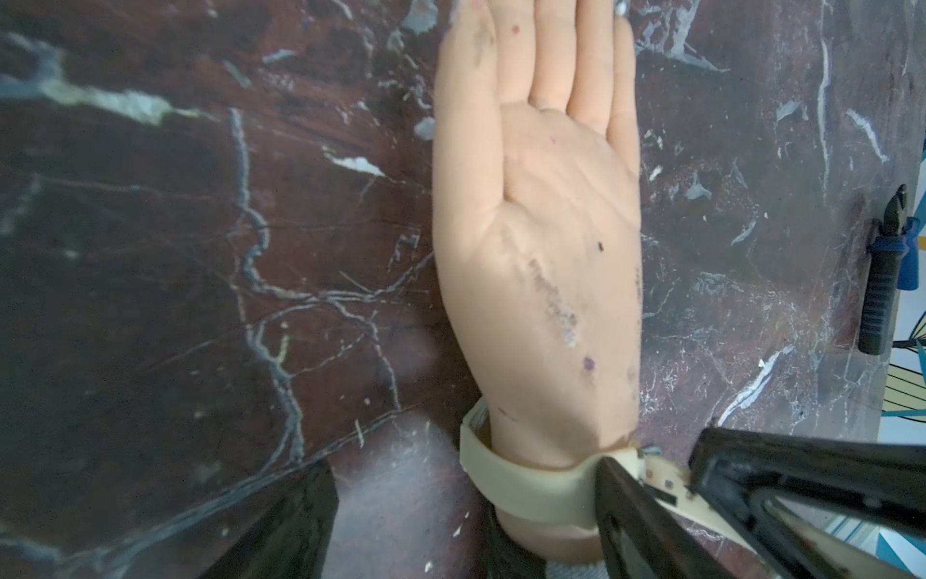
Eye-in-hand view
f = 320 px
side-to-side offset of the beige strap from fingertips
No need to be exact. right 25 mm
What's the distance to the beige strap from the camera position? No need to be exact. 89 mm
